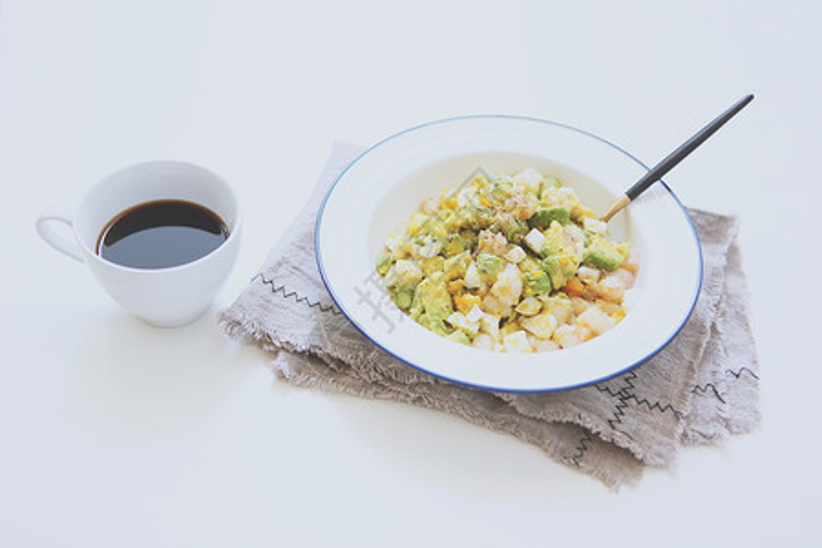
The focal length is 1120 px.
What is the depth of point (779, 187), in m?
0.839
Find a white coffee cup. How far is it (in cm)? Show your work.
Location: (150, 284)
Endpoints: (44, 210), (231, 267)
Size in the image = √((231 - 44)² + (267 - 210)²) = 195 px
Actual size ≈ 11.6 cm
Depth = focal length × actual size / size in the image = 1120 × 11.6 / 195 = 66.6 cm
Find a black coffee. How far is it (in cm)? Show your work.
Location: (161, 234)
Endpoints: (97, 243), (225, 227)
Size in the image = √((225 - 97)² + (243 - 227)²) = 129 px
Actual size ≈ 7.8 cm
Depth = focal length × actual size / size in the image = 1120 × 7.8 / 129 = 67.7 cm
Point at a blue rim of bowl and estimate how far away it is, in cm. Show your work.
Location: (472, 382)
Endpoints: (318, 221), (698, 291)
Size in the image = √((698 - 318)² + (291 - 221)²) = 386 px
Actual size ≈ 22.9 cm
Depth = focal length × actual size / size in the image = 1120 × 22.9 / 386 = 66.4 cm
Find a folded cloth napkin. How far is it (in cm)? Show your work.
Location: (548, 422)
Endpoints: (220, 316), (757, 397)
Size in the image = √((757 - 220)² + (397 - 316)²) = 543 px
Actual size ≈ 32.9 cm
Depth = focal length × actual size / size in the image = 1120 × 32.9 / 543 = 67.9 cm
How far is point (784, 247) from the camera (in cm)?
78.7
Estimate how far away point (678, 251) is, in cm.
70.9
